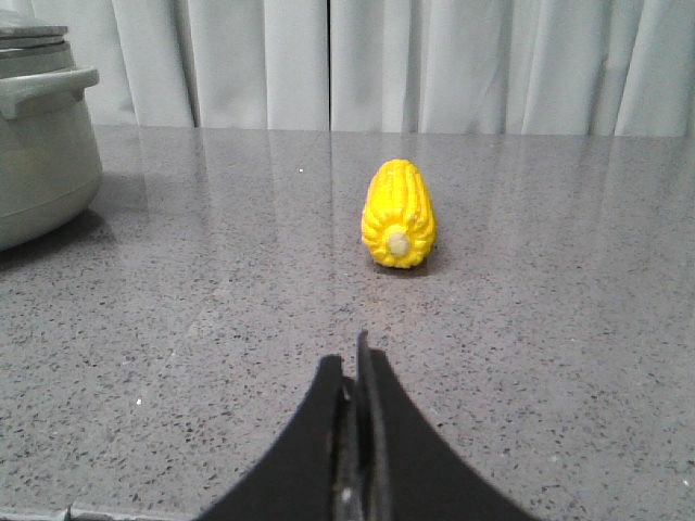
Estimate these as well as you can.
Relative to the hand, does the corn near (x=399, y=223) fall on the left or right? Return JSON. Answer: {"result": "right"}
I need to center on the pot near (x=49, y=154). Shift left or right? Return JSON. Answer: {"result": "left"}
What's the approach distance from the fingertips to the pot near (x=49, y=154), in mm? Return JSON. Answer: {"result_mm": 270}
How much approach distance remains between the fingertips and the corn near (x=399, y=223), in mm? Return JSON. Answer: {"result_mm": 225}
